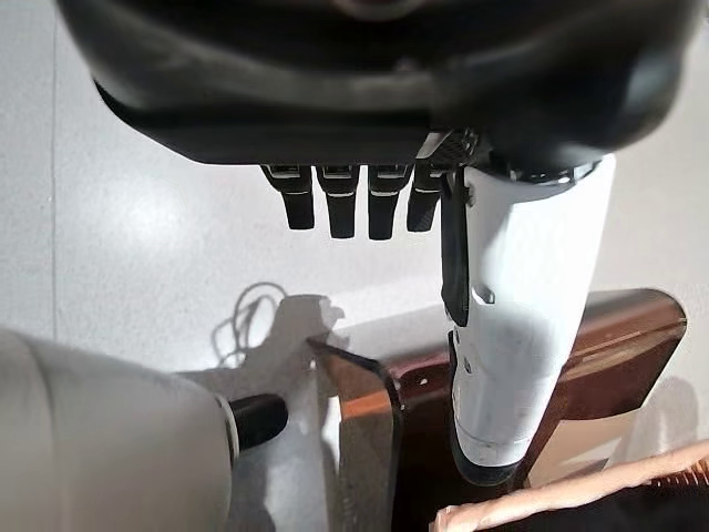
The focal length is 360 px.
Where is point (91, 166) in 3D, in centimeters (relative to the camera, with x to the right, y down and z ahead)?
(-41.5, -14.6, 55.0)

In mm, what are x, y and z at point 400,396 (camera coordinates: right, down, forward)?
(23, 81, 214)

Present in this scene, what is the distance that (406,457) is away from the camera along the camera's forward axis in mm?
222

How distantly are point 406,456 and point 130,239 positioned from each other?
503 mm

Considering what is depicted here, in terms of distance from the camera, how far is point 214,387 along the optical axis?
1.605ft

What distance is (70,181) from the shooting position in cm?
53.7

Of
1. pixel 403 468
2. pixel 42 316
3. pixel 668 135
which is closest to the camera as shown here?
pixel 403 468

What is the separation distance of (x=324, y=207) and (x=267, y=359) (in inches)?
10.32

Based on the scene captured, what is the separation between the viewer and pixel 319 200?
0.62 meters

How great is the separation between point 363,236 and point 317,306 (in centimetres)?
14.5

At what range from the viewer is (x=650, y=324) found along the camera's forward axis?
0.29 metres

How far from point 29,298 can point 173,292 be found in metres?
0.17

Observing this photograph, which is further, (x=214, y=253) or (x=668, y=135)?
(x=668, y=135)

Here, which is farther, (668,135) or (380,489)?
(668,135)

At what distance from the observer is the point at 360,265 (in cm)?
59.3

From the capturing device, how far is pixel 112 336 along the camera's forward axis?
0.48 meters

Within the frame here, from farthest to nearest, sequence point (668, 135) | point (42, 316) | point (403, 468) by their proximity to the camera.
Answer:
point (668, 135), point (42, 316), point (403, 468)

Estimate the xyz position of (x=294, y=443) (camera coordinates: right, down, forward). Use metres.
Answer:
(-0.093, 0.249, 0.490)

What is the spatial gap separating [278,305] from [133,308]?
0.20 metres

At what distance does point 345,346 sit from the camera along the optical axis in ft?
1.78

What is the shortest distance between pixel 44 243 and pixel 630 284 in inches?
38.53

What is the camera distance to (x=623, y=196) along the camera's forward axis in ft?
2.44

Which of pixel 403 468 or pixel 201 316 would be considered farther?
pixel 201 316
